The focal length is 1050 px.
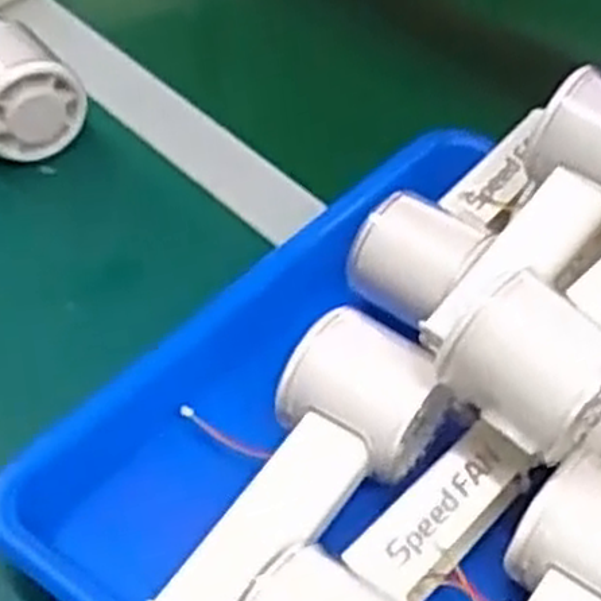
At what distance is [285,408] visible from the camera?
0.434m

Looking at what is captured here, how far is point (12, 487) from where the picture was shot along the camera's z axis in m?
0.416

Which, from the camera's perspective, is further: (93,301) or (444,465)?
(93,301)

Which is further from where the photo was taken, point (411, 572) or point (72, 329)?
point (72, 329)

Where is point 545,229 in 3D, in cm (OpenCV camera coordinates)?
(10.8, -3.1, 45.6)

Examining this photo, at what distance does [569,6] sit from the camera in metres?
0.850

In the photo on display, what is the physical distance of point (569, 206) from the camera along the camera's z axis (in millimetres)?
456

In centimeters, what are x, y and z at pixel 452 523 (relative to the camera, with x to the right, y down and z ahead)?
(5.8, 8.6, 39.8)

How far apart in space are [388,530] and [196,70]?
0.497 metres

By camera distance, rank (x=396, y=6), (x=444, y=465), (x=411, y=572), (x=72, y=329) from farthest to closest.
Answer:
(x=396, y=6), (x=72, y=329), (x=444, y=465), (x=411, y=572)

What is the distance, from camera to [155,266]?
1.747 ft

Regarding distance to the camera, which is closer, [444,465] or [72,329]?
[444,465]

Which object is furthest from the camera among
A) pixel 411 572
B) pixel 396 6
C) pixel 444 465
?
pixel 396 6

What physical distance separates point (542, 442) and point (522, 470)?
0.056 metres

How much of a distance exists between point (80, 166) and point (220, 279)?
12.8 centimetres

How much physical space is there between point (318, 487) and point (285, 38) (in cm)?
48.8

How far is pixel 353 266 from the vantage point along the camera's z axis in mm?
503

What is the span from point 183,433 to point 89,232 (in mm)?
144

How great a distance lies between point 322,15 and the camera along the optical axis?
0.821 meters

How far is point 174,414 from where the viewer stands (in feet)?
1.502

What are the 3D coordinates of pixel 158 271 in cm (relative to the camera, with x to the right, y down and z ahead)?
(-7.0, -1.4, 52.9)

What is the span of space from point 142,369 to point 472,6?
0.515 meters

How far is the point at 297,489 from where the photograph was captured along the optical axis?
0.408m
